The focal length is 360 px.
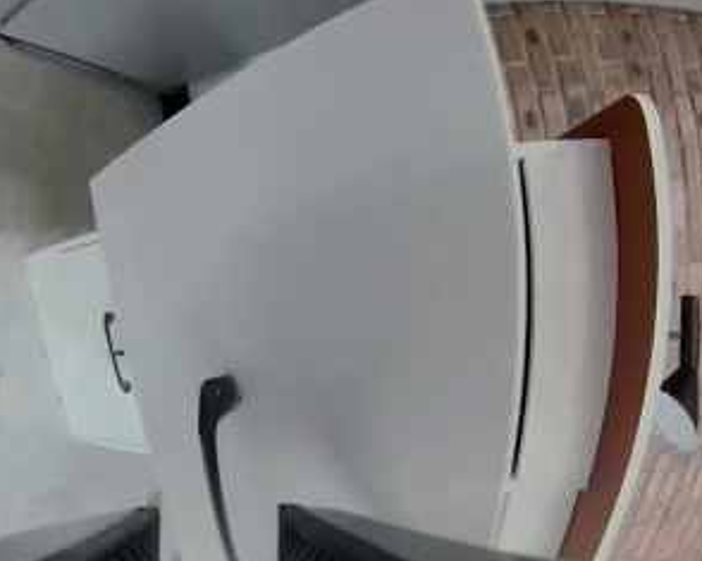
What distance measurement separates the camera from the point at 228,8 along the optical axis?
55.2 cm

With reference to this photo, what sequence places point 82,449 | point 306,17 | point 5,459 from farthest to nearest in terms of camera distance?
1. point 306,17
2. point 82,449
3. point 5,459

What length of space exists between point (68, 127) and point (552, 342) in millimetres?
777

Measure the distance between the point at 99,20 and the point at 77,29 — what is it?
4.3 cm

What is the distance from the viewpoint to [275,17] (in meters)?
0.628

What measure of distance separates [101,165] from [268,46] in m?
0.444

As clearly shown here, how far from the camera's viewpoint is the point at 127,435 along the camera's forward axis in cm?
41.4

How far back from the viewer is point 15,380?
0.355 meters

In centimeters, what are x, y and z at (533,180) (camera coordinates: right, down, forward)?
(15.3, -8.3, 30.7)

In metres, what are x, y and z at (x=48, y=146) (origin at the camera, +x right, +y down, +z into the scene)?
(-0.489, -0.258, 0.463)

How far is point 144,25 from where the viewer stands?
51.0cm

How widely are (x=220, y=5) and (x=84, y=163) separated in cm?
37.9

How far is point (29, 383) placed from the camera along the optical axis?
0.379 meters

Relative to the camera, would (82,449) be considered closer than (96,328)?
No

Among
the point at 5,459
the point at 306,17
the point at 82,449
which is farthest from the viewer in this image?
the point at 306,17

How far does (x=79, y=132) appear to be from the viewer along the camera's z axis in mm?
536

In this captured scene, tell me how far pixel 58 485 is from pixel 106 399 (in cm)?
20.1

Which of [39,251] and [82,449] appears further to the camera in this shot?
[82,449]

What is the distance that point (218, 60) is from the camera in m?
0.725

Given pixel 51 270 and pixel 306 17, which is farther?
pixel 306 17

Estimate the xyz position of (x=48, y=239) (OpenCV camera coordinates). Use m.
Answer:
(-0.478, -0.086, 0.451)

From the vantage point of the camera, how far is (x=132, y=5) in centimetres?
45.3

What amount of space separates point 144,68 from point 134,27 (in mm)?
156
